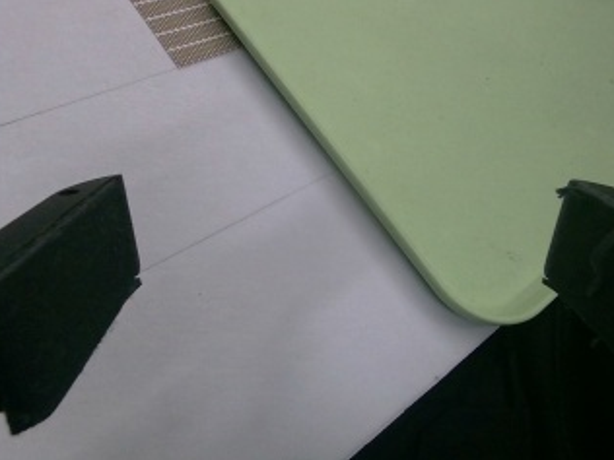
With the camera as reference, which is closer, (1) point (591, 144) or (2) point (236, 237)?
(2) point (236, 237)

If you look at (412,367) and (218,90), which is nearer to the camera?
(412,367)

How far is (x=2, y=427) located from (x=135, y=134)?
0.128m

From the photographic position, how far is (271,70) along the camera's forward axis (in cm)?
22.3

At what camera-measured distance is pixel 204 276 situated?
17.8 cm

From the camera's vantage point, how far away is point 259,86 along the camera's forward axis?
0.229 meters

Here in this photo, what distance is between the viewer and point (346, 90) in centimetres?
23.5

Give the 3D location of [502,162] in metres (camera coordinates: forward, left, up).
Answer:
(0.237, -0.111, 0.039)

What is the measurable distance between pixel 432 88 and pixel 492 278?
119mm

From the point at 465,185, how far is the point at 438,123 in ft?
0.135

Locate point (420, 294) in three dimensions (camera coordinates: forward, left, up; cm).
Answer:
(19.6, -5.3, -3.0)

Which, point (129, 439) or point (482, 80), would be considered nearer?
point (129, 439)

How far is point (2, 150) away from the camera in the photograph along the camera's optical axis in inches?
7.21

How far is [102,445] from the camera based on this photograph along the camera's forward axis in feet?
0.477

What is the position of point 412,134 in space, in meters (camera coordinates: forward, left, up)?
(0.231, -0.058, 0.052)

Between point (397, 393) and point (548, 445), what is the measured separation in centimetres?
7.9

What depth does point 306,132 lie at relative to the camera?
22.2 centimetres

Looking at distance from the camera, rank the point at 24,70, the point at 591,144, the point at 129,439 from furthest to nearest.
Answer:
1. the point at 591,144
2. the point at 24,70
3. the point at 129,439

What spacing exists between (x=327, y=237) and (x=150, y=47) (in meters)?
0.139

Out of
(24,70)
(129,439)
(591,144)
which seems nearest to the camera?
(129,439)

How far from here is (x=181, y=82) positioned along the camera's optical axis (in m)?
0.219

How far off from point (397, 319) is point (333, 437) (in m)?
0.057

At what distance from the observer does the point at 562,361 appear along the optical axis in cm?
20.0
